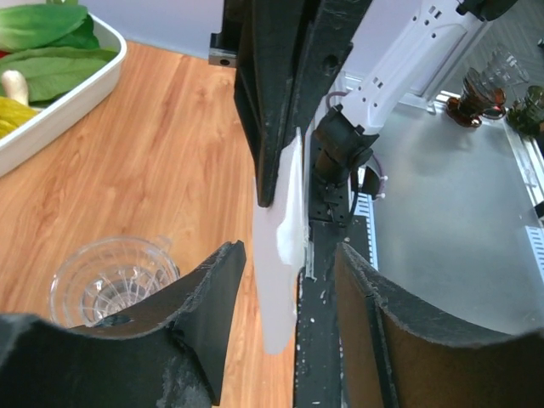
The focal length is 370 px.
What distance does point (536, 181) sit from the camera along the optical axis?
0.794 m

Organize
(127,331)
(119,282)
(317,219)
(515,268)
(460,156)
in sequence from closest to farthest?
(127,331) < (119,282) < (317,219) < (515,268) < (460,156)

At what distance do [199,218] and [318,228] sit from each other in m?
0.191

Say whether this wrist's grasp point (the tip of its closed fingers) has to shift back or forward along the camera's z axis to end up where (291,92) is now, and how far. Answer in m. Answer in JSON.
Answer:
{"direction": "forward", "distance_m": 0.030}

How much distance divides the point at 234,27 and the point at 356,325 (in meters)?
0.169

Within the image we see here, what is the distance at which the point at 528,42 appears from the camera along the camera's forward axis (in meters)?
3.041

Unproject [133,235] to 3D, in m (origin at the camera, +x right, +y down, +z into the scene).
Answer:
(-0.198, 0.045, 0.534)

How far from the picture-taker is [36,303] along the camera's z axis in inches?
18.17

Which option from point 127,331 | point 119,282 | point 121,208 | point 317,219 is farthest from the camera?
point 317,219

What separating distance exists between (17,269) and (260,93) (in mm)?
456

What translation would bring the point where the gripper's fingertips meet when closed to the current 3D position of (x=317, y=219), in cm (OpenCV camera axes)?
(7.1, 0.7, 46.1)

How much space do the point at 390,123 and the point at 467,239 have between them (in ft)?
0.949

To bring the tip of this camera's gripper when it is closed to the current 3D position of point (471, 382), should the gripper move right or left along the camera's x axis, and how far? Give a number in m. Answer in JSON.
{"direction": "right", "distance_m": 0.020}

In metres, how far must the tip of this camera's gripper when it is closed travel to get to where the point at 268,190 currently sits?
0.057

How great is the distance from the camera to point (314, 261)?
571mm

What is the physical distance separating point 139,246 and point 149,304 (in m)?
0.284

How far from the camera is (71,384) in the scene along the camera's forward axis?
4.2cm

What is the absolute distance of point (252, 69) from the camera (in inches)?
7.94

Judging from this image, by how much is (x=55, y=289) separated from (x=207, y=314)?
0.921 ft

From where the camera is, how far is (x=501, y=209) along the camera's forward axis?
72.3 cm

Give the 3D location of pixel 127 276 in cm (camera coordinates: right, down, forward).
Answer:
(-14.4, 7.3, 37.3)

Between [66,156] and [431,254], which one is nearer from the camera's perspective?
[66,156]

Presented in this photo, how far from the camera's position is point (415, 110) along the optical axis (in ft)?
2.721

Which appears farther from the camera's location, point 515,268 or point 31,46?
point 515,268

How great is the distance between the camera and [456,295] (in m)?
0.593

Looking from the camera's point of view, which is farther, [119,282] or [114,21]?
[114,21]

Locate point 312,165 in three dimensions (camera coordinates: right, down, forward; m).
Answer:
(0.072, -0.068, 0.650)
